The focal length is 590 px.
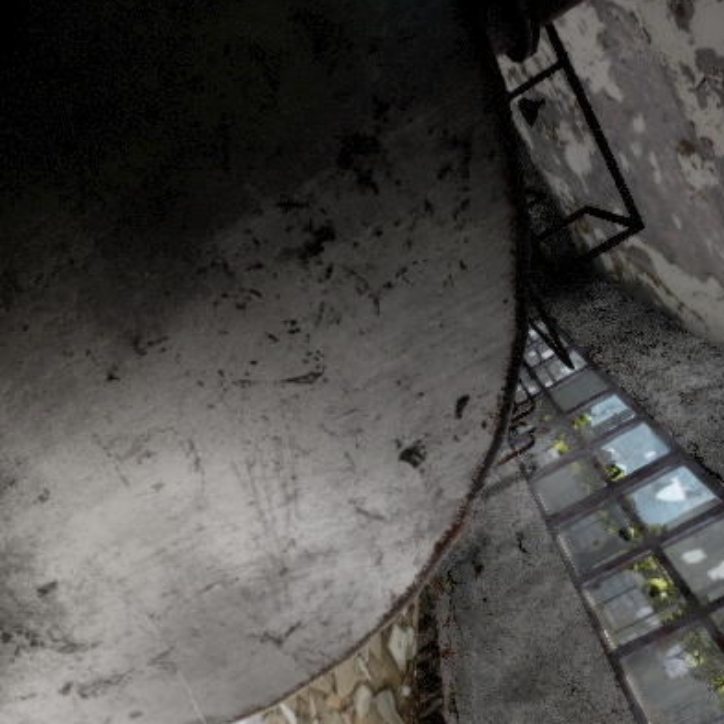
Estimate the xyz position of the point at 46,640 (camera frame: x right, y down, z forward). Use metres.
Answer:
(-1.10, 0.98, 2.19)

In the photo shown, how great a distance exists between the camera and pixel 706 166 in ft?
24.0

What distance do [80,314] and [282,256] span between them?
0.61 meters

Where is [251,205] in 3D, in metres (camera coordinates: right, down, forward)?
(-0.30, -0.43, 1.65)

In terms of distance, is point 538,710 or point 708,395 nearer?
point 538,710

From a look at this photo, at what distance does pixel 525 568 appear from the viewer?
887 cm

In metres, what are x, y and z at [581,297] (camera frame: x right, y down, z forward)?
(6.08, -1.78, 15.78)

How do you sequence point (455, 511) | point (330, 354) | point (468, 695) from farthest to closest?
point (468, 695) → point (455, 511) → point (330, 354)

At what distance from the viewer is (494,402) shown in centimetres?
185

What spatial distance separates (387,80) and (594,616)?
784 cm

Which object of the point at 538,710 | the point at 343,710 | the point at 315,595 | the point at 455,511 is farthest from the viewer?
the point at 538,710

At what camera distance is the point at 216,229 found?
66.0 inches

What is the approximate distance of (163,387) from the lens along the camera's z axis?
1.85 m

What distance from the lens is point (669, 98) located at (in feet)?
23.9

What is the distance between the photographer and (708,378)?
9923mm

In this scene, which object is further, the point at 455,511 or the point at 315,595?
the point at 315,595

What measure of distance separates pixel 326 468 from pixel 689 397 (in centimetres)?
981

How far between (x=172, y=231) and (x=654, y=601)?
52776mm

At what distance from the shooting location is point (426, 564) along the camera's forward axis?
6.79 feet

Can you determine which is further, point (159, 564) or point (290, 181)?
point (159, 564)

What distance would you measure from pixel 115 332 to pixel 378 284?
2.56 feet

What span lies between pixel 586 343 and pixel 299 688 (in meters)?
12.6

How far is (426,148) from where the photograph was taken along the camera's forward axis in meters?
1.59
